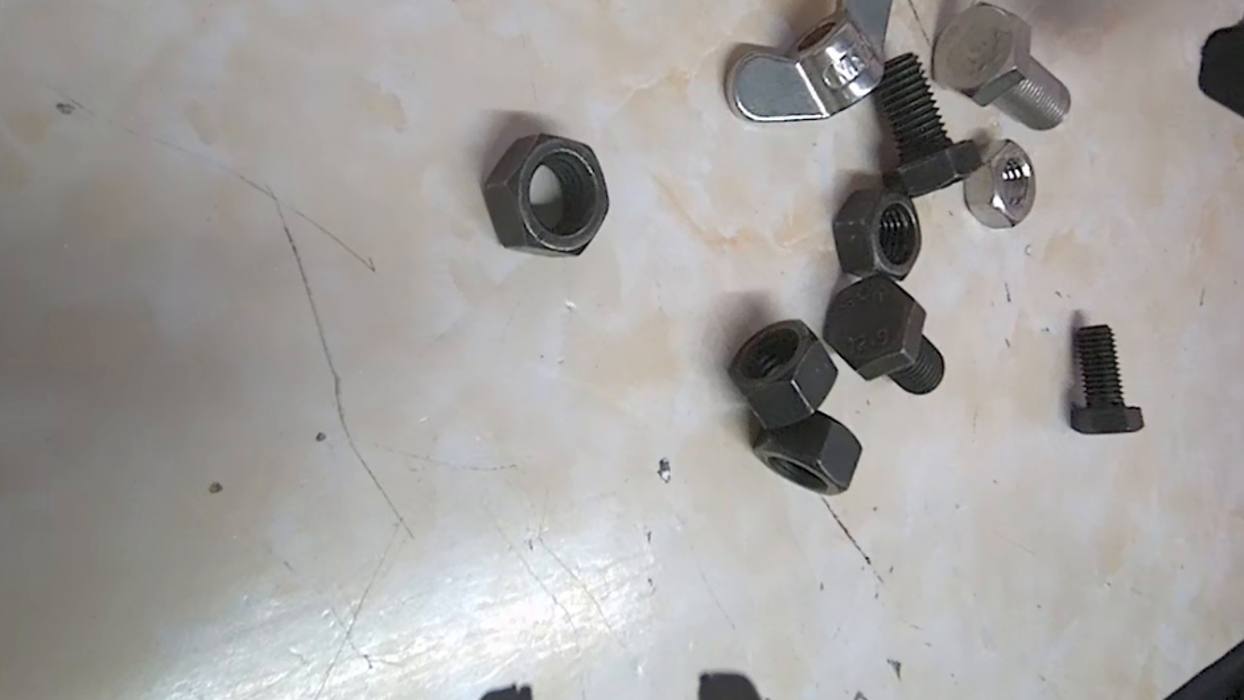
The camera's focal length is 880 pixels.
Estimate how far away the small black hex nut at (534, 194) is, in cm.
16.9
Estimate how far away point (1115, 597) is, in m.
0.298
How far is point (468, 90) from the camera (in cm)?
16.7
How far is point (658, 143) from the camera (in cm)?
19.3
